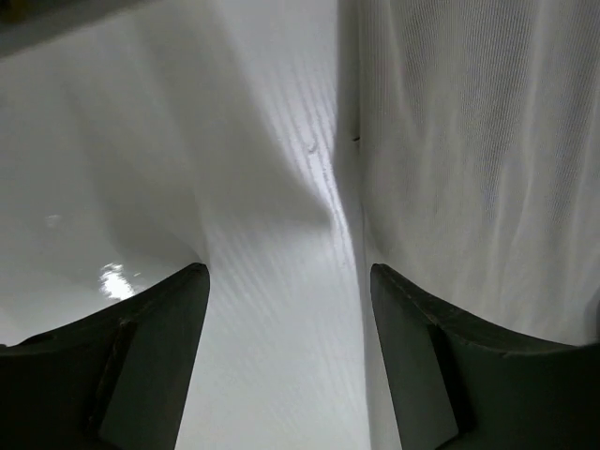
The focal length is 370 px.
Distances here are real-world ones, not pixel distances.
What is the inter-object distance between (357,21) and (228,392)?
17.8cm

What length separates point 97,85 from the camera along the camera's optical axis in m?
0.111

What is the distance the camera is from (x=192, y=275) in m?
0.129

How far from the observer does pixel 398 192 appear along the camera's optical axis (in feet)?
0.532

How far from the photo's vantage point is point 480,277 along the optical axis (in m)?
0.204

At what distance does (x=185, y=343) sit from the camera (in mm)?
119

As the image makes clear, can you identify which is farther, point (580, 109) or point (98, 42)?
point (580, 109)

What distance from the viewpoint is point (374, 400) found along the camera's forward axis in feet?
0.759

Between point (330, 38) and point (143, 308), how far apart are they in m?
0.104

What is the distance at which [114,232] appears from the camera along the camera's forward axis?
0.436ft

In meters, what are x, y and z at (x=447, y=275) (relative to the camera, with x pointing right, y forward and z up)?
(0.078, 0.196, -0.024)

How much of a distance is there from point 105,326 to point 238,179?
0.072 metres

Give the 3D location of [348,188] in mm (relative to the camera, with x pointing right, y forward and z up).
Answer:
(19, 154, 17)

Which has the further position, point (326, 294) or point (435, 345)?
point (326, 294)

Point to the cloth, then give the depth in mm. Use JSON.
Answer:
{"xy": [469, 141], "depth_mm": 160}

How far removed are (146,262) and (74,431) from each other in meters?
0.082

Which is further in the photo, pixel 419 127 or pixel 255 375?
pixel 255 375

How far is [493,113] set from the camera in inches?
6.22
